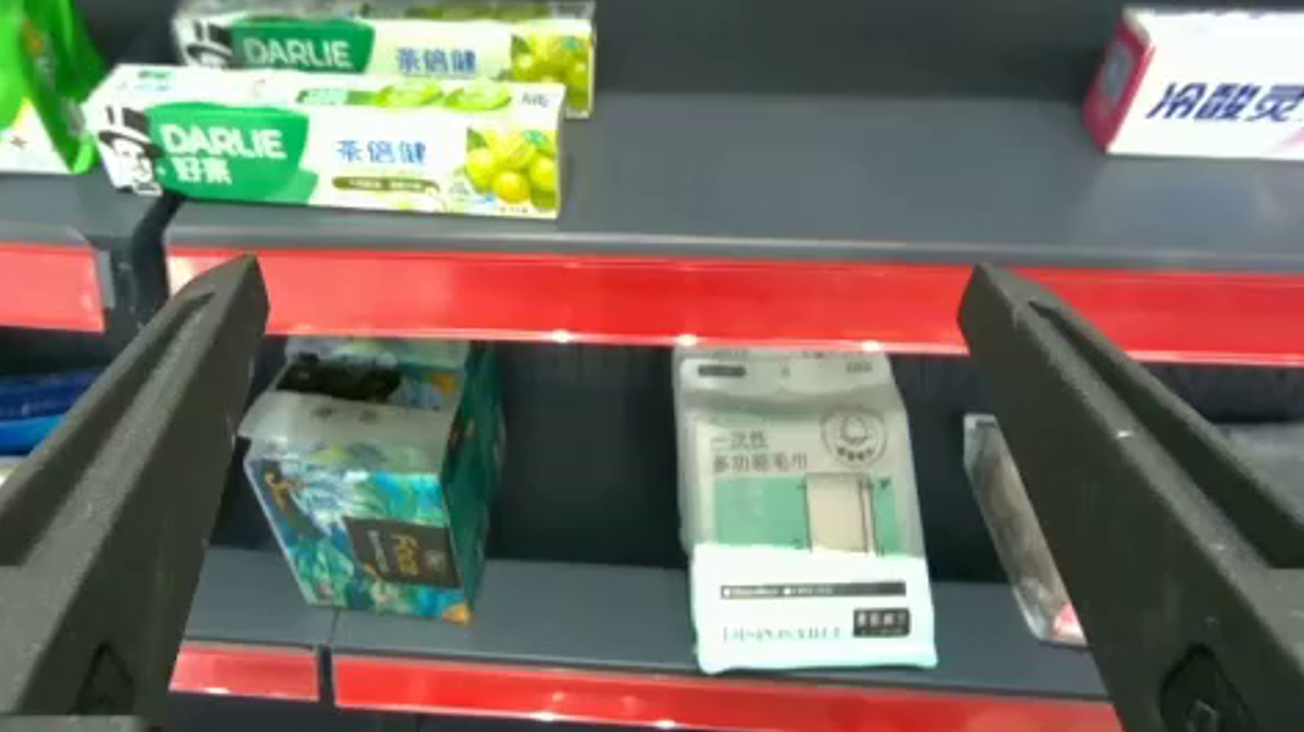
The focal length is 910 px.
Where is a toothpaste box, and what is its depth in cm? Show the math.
Location: (1230, 84)
Endpoints: (1259, 157), (1261, 13)
Span in pixels = sqrt((1261 - 1259)^2 + (157 - 13)^2) = 144 px
Physical span ≈ 6.6 cm
Distance from the camera = focal length * physical span / span in pixels = 910 * 6.6 / 144 = 41.7 cm
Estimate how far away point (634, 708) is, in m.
0.706
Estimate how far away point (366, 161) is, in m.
0.431
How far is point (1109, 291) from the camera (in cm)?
38.4
